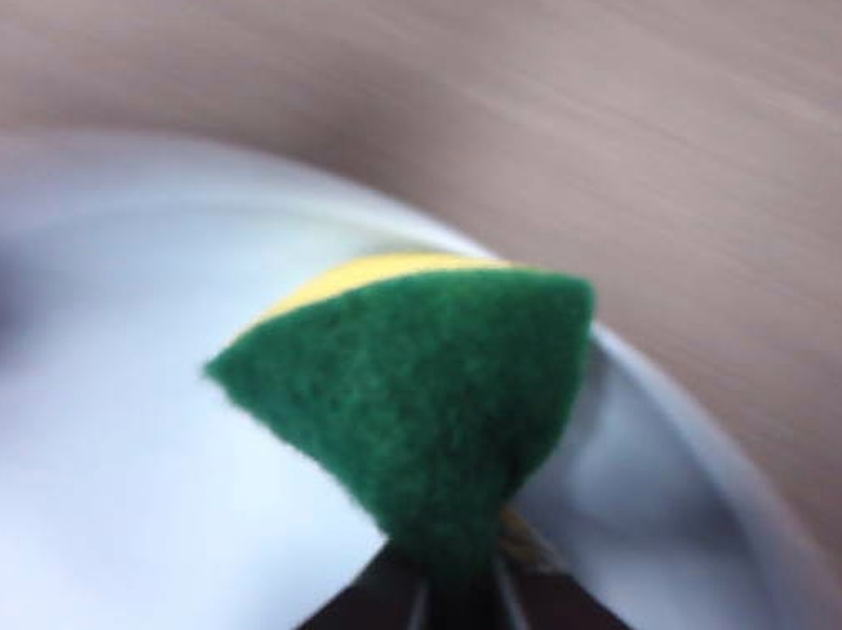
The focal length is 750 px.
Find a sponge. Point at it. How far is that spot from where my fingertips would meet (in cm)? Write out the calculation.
Where the fingertips would meet: pixel (459, 519), depth ~ 13.4 cm
Sponge: pixel (419, 372), depth ~ 10.6 cm
Forward = object depth - fingertip depth = 10.6 - 13.4 = -2.8 cm
Right of the fingertips ~ -0.6 cm
Down from the fingertips ~ -2.6 cm
Distance = sqrt(forward**2 + right**2 + down**2) = sqrt((-2.8)**2 + (-0.6)**2 + (-2.6)**2) = 3.9 cm
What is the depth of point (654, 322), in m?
0.28
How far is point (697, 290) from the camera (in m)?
0.28
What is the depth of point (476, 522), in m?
0.10
